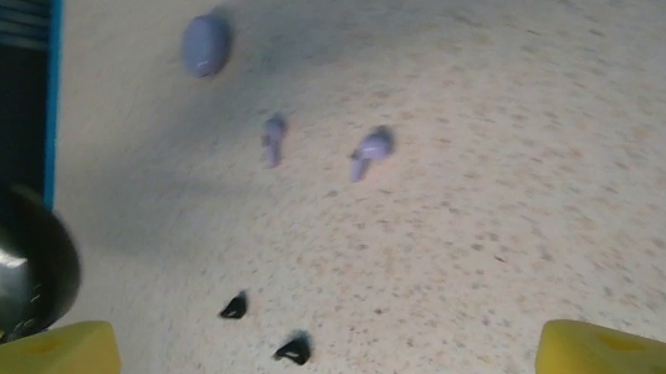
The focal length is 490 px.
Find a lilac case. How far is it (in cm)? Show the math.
Pixel: (206, 44)
Edges: (206, 15), (206, 75)
Span in the image = 75 - 15 = 60 px
Physical span: about 4.6 cm
Distance = focal length * physical span / span in the image = 490 * 4.6 / 60 = 37.6 cm
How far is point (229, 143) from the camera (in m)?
0.379
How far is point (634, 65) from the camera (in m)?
0.190
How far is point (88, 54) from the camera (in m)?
0.606
